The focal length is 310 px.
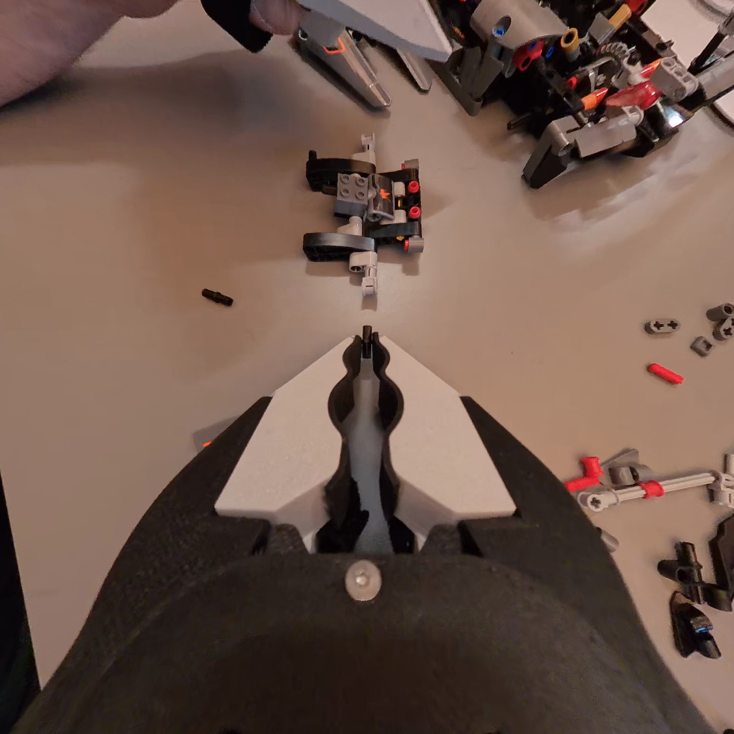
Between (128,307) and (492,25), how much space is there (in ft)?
0.81

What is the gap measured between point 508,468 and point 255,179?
20.9 cm

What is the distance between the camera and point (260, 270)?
17.7 centimetres

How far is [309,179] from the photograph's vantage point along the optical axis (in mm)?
177

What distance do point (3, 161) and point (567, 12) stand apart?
13.72 inches

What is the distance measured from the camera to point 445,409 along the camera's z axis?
9.0 centimetres

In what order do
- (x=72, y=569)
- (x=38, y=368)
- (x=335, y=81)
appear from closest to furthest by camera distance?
(x=72, y=569) → (x=38, y=368) → (x=335, y=81)

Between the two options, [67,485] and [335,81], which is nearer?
[67,485]

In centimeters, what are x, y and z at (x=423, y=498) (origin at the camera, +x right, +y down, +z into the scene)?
(1.2, 2.8, 6.6)

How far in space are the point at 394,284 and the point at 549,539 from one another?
0.14m

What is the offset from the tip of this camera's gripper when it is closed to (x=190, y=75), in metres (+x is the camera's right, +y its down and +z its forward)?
(-0.119, -0.182, 0.055)

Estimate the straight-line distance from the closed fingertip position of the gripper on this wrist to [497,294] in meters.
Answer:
0.08

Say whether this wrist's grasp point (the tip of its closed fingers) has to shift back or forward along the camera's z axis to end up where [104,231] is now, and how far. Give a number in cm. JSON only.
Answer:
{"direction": "forward", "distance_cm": 3.0}

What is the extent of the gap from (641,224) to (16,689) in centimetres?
45.6

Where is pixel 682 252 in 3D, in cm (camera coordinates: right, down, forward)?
(18.1, -6.6, 17.7)

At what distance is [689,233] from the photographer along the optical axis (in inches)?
7.06

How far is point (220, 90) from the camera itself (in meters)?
0.20

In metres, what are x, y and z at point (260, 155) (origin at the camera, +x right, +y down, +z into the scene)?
(-0.067, -0.133, 0.194)

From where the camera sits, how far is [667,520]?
146mm

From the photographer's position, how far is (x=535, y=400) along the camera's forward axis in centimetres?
16.0

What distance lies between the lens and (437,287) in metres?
0.17

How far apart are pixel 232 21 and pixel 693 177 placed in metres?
0.27

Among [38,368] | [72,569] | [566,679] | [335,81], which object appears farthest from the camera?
[335,81]

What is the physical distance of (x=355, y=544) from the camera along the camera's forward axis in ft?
0.48

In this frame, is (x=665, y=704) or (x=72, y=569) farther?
(x=72, y=569)

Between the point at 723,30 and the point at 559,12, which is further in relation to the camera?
the point at 559,12

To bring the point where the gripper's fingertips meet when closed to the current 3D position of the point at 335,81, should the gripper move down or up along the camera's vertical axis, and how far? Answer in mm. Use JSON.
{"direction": "up", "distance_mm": 176}
